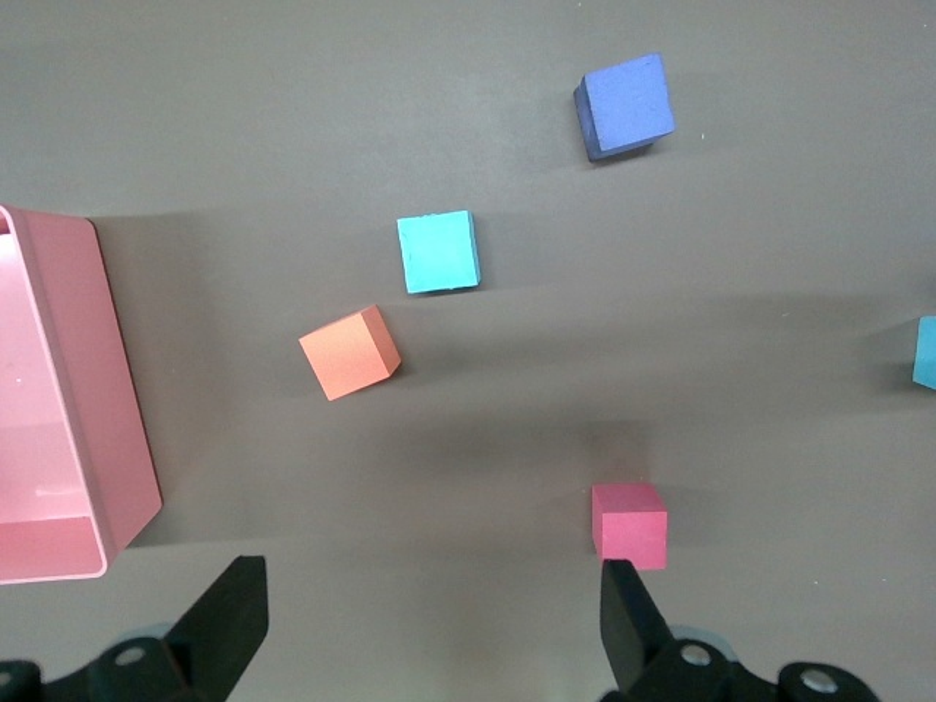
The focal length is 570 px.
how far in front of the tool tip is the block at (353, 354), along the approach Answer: 12.6 inches
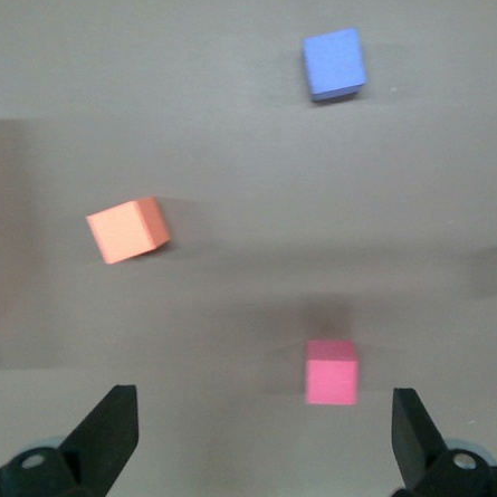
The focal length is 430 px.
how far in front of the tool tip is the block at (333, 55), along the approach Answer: 12.2 inches
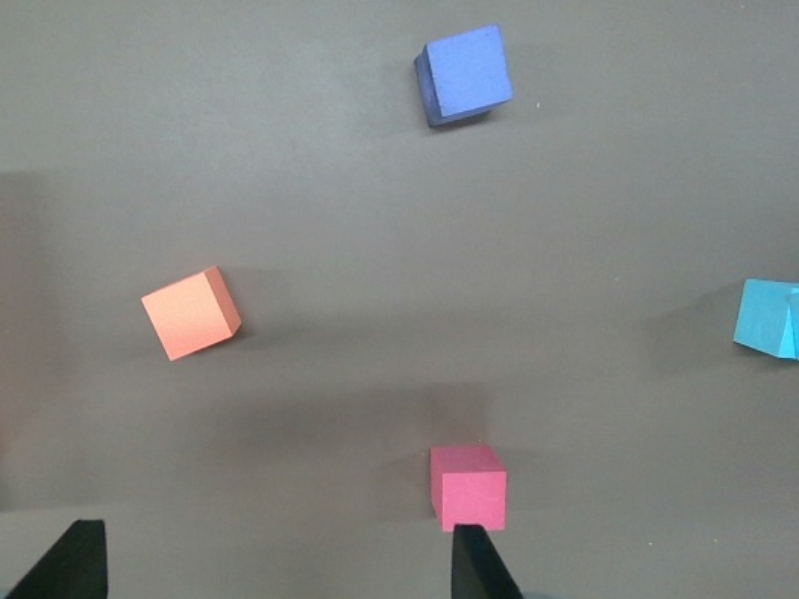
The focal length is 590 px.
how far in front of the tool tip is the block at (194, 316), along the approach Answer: 13.2 inches
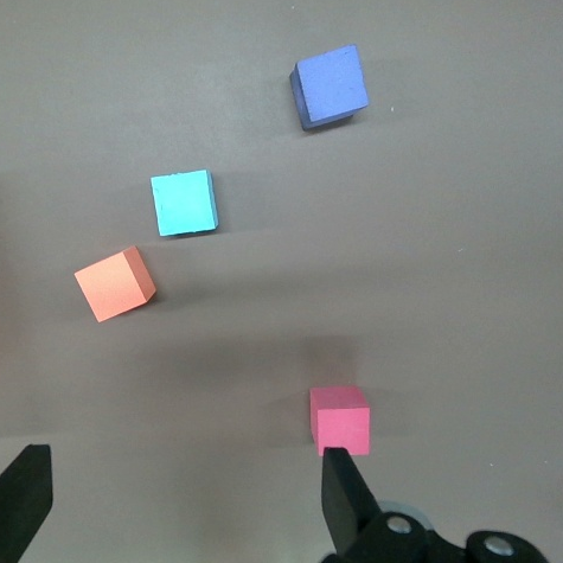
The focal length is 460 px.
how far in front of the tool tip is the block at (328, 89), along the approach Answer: 11.7 inches
